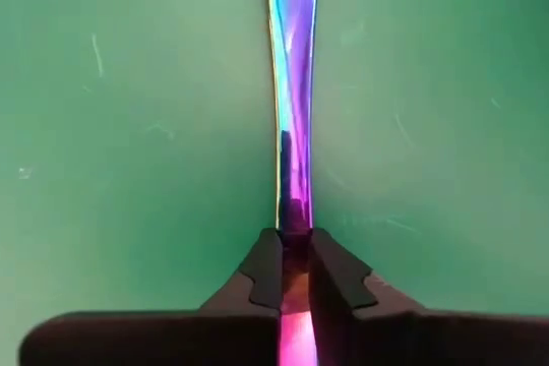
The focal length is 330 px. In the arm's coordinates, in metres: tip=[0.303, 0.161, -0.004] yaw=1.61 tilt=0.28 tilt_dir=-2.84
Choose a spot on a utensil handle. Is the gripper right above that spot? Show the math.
Utensil handle: at (292, 122)
Where the gripper would land: (292, 241)
Error right in the picture: about 0.000 m
Error up in the picture: about 0.039 m
Picture right, in the arm's axes = (cos(yaw), sin(yaw)) = (cos(1.61), sin(1.61)) = (-0.039, 0.999)
Picture up, in the arm's axes = (-sin(yaw), cos(yaw)) = (-0.999, -0.039)
Move = error right * picture right + error up * picture up = 0.000 * (-0.039, 0.999) + 0.039 * (-0.999, -0.039) = (-0.039, -0.002) m
New position = tip + move = (0.303, 0.161) + (-0.039, -0.002) = (0.264, 0.159) m
Length of the move = sqrt((-0.039)^2 + (-0.002)^2) = 0.039 m
Lined up (within 0.02 m)? 0.039 >= 0.02, so no
